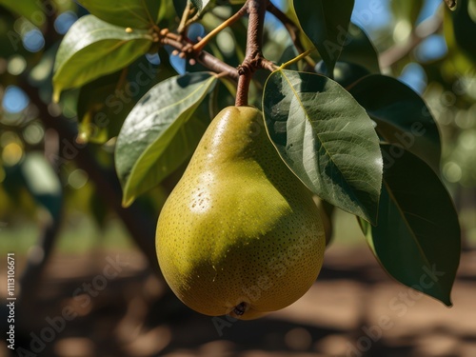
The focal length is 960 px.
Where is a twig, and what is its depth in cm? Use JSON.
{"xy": [199, 55], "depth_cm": 50.0}
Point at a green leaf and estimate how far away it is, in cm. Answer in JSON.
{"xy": [416, 227], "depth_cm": 46.5}
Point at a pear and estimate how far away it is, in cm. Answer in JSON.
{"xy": [240, 225], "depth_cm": 40.8}
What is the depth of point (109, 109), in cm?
56.9
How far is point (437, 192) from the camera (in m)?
0.460
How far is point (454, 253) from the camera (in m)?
0.459
